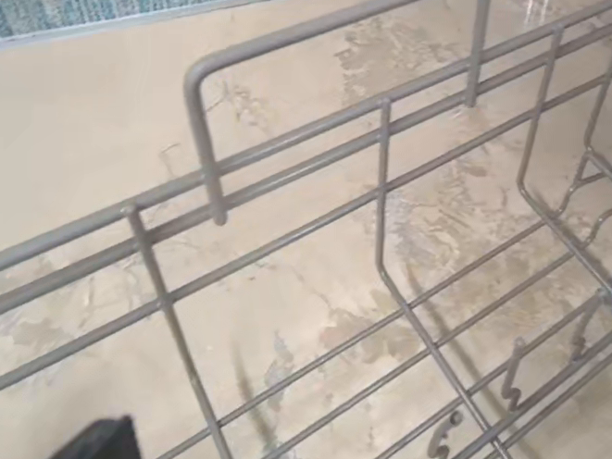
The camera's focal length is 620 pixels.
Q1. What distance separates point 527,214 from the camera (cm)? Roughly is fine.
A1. 42 cm

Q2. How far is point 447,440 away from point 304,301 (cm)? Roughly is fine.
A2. 11 cm

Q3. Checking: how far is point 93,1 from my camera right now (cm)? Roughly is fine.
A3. 62 cm

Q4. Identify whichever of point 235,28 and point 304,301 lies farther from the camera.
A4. point 235,28

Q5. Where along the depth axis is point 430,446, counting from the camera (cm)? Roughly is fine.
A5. 35 cm

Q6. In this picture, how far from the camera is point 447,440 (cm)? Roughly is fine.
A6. 35 cm

